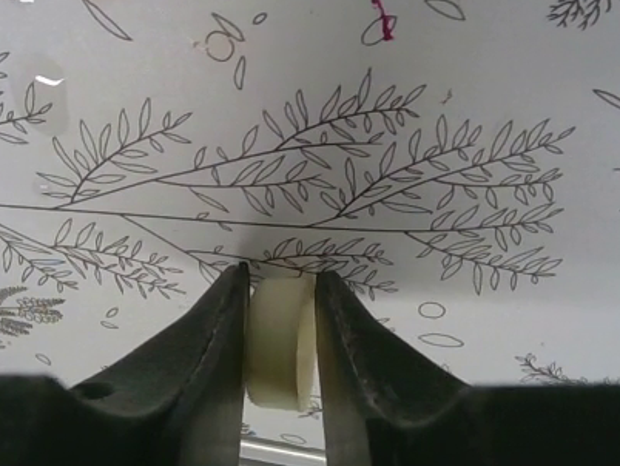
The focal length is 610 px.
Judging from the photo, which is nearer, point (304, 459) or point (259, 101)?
point (259, 101)

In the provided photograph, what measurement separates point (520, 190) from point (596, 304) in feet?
0.128

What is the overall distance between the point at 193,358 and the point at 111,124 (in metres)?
0.063

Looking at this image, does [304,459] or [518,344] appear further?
[304,459]

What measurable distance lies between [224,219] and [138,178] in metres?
0.022

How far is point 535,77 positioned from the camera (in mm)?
113

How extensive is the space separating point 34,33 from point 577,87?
106 millimetres

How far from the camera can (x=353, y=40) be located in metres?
0.112

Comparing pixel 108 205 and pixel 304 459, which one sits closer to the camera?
pixel 108 205

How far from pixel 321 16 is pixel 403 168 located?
0.037m

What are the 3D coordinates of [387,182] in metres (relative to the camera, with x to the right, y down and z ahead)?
(0.017, -0.011, 0.130)

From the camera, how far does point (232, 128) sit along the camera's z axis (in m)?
0.126

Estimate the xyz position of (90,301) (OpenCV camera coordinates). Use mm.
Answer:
(-60, 19, 164)

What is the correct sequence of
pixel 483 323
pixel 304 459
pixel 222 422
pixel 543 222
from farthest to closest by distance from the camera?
pixel 304 459
pixel 483 323
pixel 543 222
pixel 222 422

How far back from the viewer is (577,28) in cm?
10.6

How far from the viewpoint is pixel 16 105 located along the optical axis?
128mm

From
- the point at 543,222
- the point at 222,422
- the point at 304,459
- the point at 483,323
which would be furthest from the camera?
the point at 304,459

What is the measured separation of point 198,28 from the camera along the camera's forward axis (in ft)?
0.371

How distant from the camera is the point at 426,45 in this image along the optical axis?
0.364ft

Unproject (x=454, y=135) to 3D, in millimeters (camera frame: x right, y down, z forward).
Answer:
(29, -20, 122)

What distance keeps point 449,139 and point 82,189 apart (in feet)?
0.275

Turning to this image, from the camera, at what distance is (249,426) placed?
0.192 m

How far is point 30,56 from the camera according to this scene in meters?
0.120
